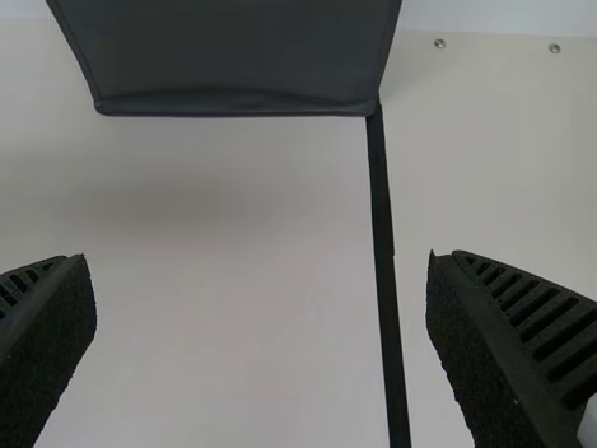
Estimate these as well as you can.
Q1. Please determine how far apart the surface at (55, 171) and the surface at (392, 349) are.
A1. 36.7 cm

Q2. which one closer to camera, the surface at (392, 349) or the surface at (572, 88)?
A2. the surface at (392, 349)

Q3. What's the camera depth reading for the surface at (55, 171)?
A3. 49.5 cm

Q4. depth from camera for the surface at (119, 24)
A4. 42.4 cm

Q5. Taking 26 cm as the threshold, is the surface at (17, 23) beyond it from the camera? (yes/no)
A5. yes

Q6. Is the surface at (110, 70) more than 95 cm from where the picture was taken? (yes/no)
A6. no

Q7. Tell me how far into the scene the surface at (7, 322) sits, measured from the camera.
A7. 8.5 cm

